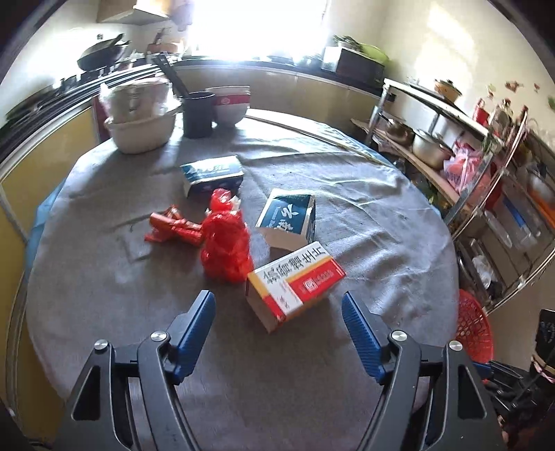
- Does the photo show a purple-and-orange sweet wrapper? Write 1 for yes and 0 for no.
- 0
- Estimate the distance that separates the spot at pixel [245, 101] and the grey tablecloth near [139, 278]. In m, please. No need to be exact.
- About 0.47 m, straight-line.
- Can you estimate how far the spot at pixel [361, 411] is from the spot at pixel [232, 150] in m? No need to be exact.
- It comes to 0.47 m.
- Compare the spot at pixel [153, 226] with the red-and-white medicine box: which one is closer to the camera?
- Closer: the red-and-white medicine box
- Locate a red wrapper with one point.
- [173, 229]
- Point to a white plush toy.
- I don't see a white plush toy.
